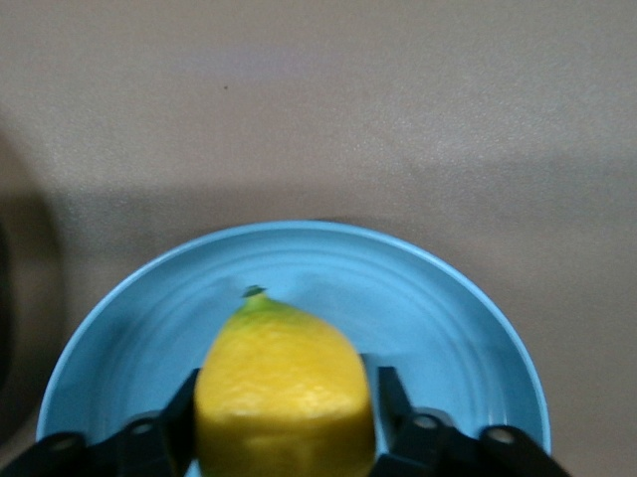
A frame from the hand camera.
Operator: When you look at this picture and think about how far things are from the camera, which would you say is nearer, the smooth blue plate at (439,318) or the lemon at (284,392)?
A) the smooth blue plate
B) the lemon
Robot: B
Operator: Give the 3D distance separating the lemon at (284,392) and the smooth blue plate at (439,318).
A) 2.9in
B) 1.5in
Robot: A
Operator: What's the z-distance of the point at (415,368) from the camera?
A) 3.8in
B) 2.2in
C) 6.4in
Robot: C
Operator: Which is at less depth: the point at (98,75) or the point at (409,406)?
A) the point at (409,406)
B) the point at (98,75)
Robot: A
